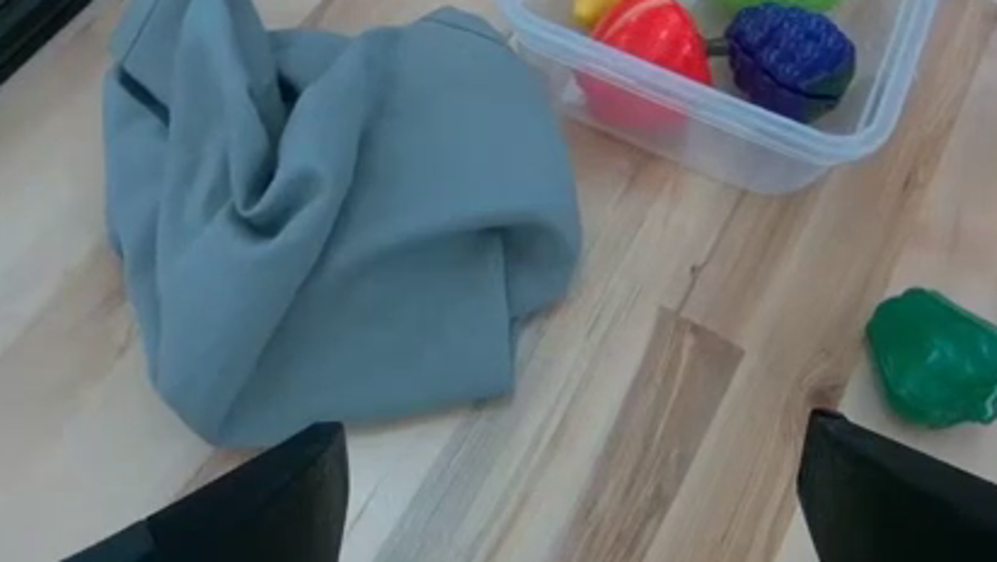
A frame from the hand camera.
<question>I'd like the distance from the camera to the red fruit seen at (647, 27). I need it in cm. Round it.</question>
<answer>33</answer>
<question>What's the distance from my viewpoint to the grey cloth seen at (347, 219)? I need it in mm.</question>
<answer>292</answer>
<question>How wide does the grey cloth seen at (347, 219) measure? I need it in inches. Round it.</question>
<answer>7</answer>
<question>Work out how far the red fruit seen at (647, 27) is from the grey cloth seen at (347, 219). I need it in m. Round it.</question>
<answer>0.15</answer>
